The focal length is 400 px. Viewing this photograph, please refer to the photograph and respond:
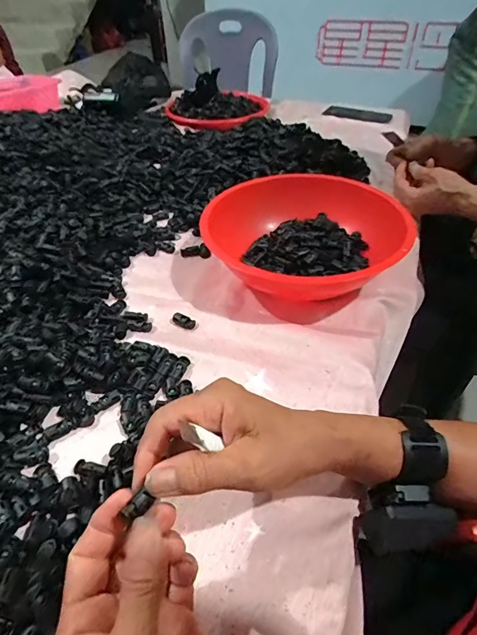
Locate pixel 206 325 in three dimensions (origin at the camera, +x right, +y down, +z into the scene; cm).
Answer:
(-3.6, 1.0, 46.0)

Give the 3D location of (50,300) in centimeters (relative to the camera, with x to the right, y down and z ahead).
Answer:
(-21.4, -1.9, 46.1)

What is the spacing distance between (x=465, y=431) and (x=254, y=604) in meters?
0.20

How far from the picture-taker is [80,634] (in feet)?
0.65

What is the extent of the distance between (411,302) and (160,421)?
0.38 m

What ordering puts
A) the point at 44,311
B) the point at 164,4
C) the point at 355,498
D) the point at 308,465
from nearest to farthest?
the point at 308,465 → the point at 355,498 → the point at 44,311 → the point at 164,4

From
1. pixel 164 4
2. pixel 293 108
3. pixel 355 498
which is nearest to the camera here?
pixel 355 498

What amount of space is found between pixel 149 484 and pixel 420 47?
1957mm

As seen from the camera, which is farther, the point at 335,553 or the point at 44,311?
the point at 44,311

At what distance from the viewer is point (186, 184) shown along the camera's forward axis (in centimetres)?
66.5

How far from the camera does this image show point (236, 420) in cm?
24.9

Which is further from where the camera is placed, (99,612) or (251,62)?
(251,62)

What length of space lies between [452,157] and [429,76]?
138.1 centimetres

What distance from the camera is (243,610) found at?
0.27 meters

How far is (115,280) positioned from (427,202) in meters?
0.45

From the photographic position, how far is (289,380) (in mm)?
406

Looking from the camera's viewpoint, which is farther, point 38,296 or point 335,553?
point 38,296

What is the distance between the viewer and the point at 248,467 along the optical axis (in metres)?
0.23

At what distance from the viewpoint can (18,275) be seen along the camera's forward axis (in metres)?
0.46

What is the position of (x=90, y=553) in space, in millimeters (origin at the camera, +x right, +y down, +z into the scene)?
(-84, 134, 229)

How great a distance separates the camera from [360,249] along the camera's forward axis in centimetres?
51.4

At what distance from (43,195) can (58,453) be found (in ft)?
1.25

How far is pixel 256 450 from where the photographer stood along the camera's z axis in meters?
0.24
